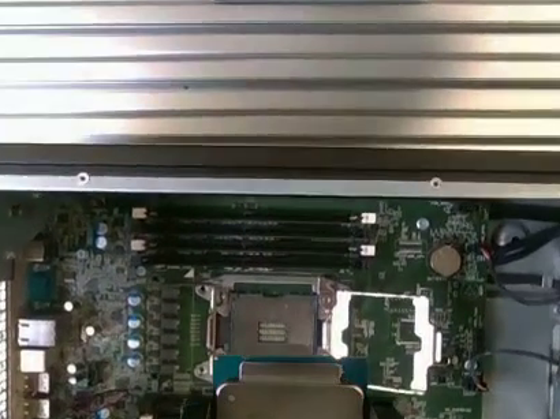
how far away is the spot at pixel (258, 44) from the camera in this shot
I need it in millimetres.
391
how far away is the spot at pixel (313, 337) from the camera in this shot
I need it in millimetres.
358
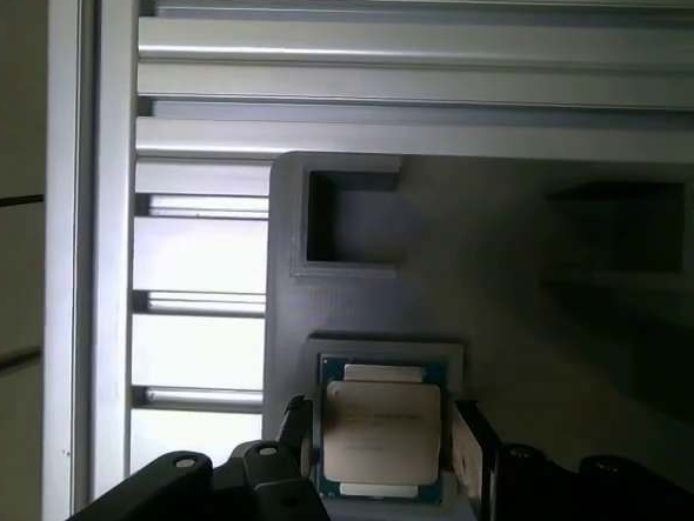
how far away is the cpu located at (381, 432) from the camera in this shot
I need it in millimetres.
165
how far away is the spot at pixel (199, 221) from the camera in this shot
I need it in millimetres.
188
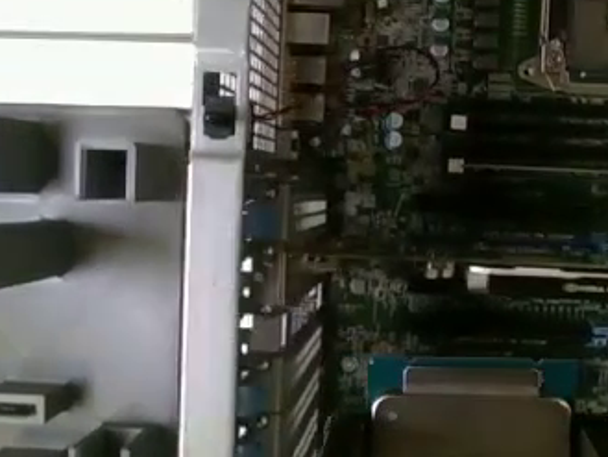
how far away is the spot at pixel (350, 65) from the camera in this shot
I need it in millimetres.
363
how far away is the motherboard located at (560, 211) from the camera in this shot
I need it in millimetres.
352
